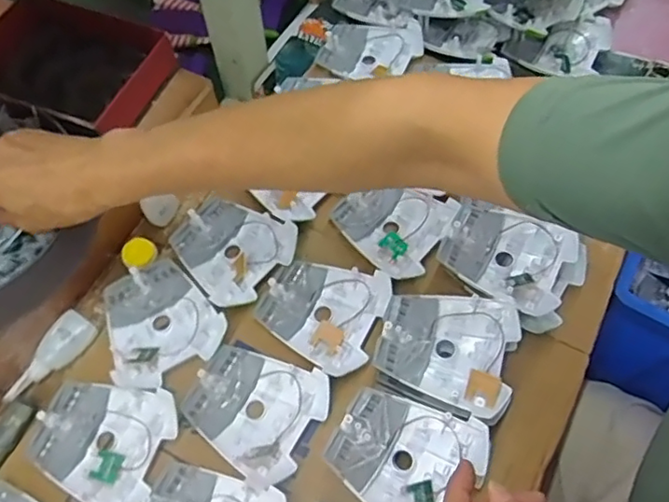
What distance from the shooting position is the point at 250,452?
469mm

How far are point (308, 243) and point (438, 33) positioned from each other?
0.315m

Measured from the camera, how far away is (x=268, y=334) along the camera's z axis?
20.32 inches

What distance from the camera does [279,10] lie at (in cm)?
72.1

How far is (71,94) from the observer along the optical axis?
23.74 inches

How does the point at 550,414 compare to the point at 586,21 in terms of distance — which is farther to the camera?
the point at 586,21

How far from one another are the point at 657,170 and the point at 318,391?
0.313 metres

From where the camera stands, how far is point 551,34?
681mm

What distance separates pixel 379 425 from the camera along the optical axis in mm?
456

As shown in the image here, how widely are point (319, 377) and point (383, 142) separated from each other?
0.719 ft

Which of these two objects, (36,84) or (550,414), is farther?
(36,84)

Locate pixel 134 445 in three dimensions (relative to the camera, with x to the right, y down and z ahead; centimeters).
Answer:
(-16.4, 16.0, 47.8)

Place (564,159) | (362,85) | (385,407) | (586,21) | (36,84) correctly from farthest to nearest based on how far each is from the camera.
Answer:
(586,21) > (36,84) > (385,407) > (362,85) > (564,159)

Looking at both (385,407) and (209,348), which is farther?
(209,348)

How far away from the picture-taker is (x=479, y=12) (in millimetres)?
655

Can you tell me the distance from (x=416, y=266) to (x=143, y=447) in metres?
0.280

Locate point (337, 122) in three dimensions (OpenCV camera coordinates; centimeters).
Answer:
(0.2, -7.8, 35.4)

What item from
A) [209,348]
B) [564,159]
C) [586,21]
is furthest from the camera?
[586,21]

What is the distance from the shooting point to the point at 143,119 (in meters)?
0.591

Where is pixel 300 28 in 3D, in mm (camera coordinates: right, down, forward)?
(-41, -271, 708)

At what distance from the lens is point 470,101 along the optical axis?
0.331 metres

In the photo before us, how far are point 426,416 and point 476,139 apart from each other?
22.9cm

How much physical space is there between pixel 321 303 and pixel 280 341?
5.4 cm
